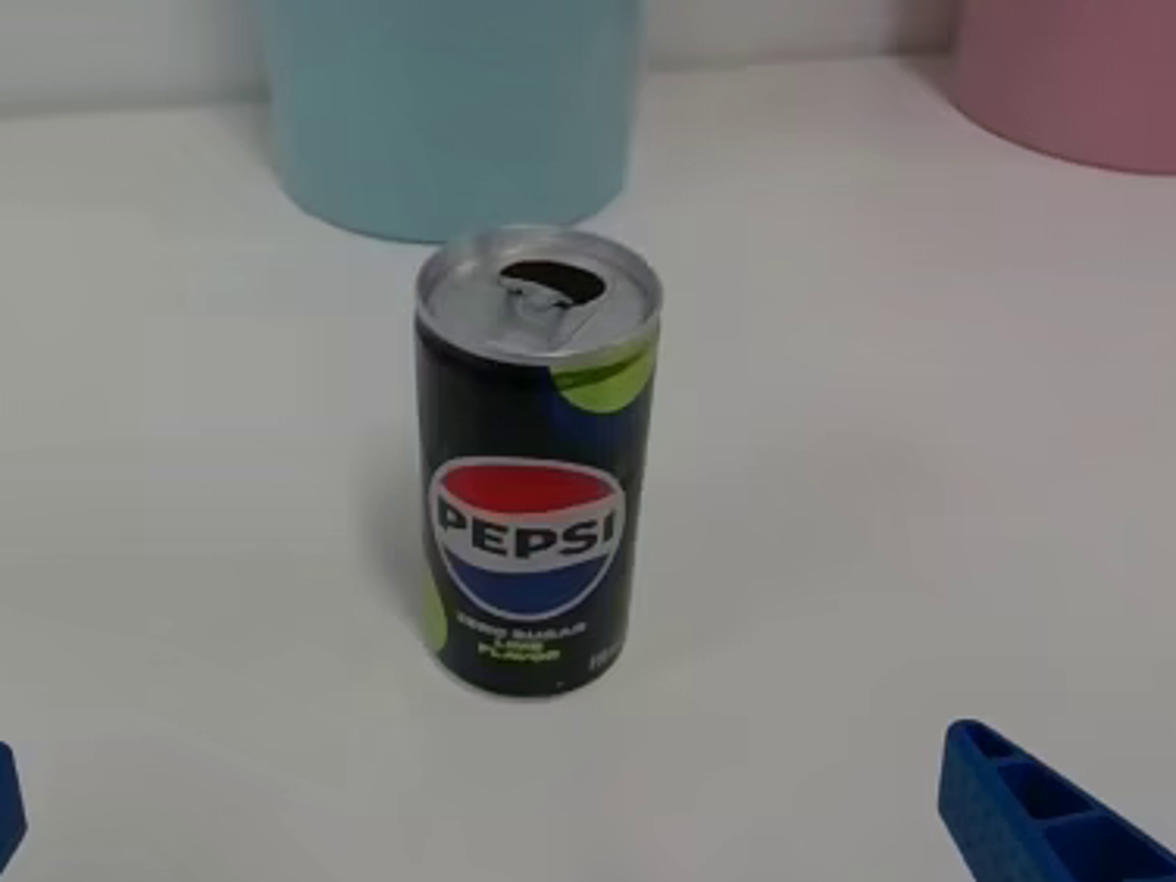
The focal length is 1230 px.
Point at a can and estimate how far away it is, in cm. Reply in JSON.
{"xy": [536, 386], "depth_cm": 24.3}
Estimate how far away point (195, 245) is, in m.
0.480
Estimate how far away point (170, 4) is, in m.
0.555
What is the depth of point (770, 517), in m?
0.349
